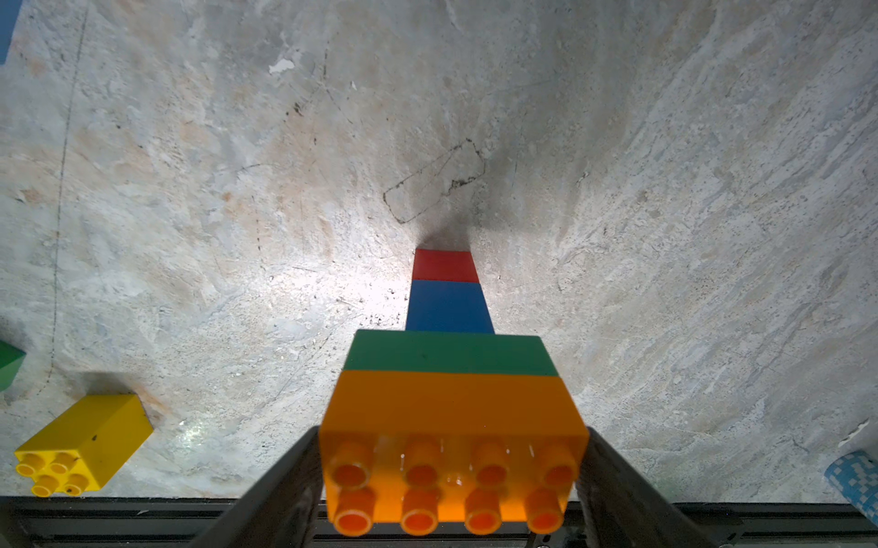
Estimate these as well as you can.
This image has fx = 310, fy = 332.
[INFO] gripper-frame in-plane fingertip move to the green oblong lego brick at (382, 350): left 20 mm / up 27 mm
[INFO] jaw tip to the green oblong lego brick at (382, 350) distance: 35 mm
